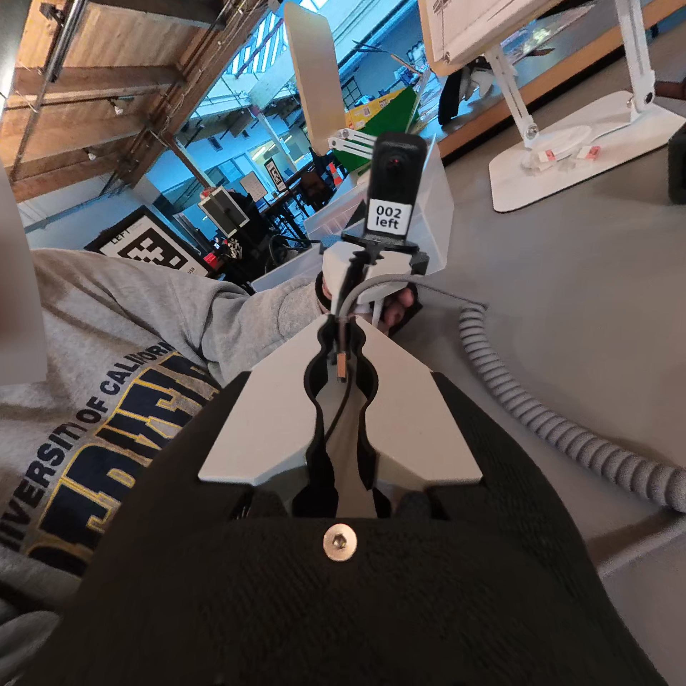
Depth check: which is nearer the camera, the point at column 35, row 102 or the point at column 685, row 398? The point at column 685, row 398
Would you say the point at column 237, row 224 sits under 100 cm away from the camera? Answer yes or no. No
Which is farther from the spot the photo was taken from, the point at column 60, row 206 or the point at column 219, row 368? The point at column 60, row 206
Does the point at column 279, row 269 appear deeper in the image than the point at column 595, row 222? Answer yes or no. Yes
